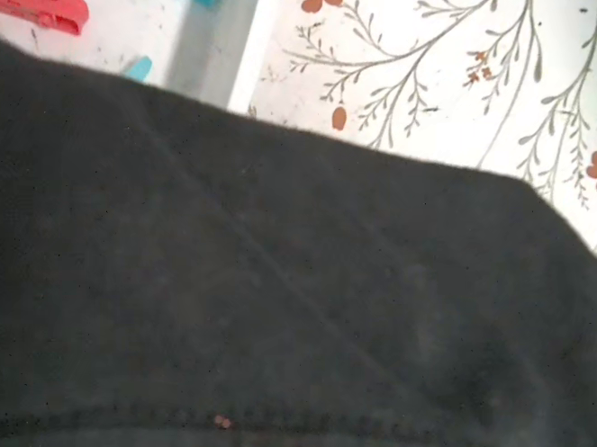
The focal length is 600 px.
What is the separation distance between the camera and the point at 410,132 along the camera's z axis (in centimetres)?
24.4

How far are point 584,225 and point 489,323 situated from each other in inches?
6.64

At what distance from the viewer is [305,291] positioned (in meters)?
0.09

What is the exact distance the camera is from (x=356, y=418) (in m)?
0.08

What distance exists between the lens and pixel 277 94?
0.24m

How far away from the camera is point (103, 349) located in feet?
0.26

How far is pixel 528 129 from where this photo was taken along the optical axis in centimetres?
25.2

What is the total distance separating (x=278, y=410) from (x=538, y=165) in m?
0.20

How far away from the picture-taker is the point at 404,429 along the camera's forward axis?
0.271 feet

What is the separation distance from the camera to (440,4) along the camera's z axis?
0.26 metres

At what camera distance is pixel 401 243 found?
10.1cm

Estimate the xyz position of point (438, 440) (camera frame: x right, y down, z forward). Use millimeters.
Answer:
(19, 28, 83)

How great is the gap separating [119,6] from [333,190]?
16.4cm

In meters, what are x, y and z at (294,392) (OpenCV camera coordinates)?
(-0.001, 0.022, 0.082)

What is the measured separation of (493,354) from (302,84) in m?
0.16

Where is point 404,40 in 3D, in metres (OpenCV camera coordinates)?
(0.041, -0.068, 0.251)
